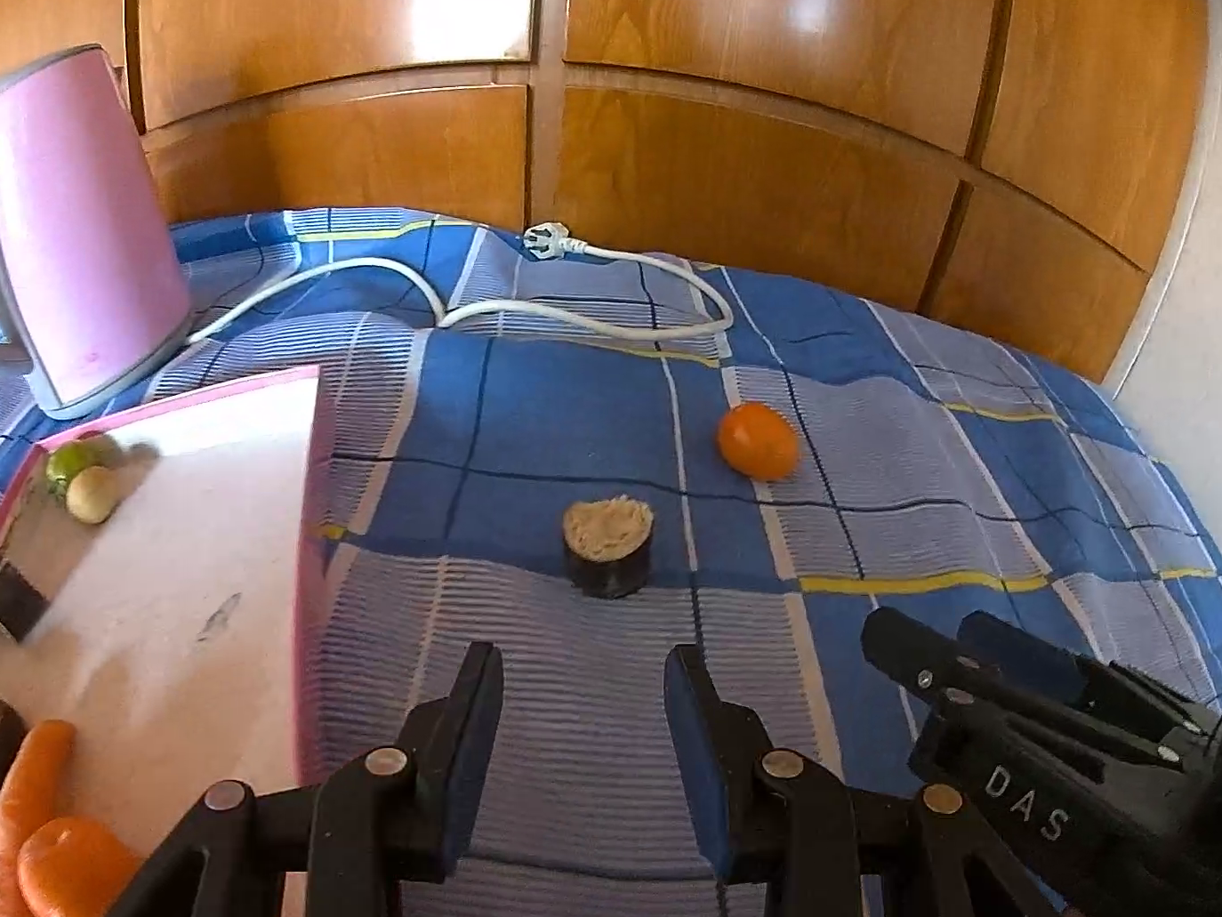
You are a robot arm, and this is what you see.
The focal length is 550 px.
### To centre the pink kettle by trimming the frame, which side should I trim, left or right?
right

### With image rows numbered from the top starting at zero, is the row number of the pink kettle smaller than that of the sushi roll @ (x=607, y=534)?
yes

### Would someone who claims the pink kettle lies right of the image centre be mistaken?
yes

